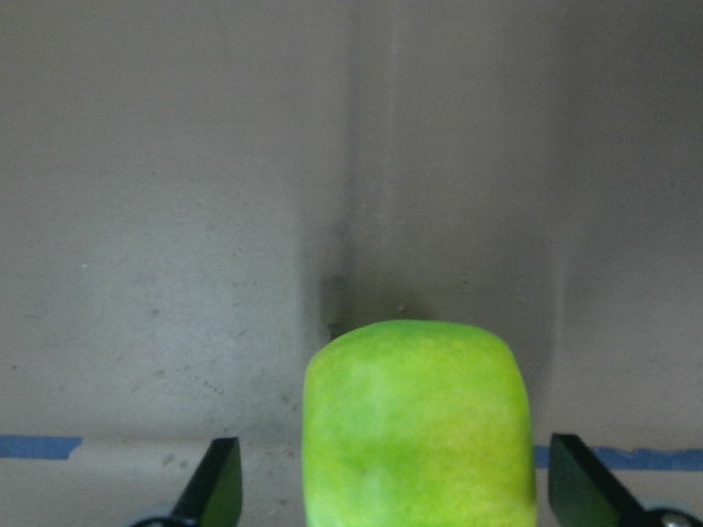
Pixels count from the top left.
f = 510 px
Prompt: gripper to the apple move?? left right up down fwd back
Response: 0.5 centimeters right, 1.7 centimeters up and 2.4 centimeters back to get there.

